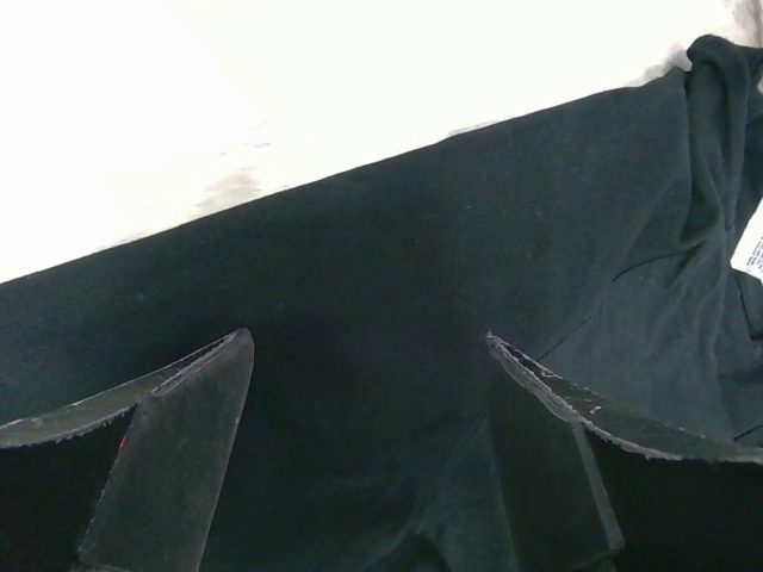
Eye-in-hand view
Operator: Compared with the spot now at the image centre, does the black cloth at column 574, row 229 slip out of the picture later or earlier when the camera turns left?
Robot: Earlier.
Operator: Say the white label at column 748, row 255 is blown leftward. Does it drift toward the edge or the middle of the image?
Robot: The middle.
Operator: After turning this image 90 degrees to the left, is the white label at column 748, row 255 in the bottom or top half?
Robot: Top.
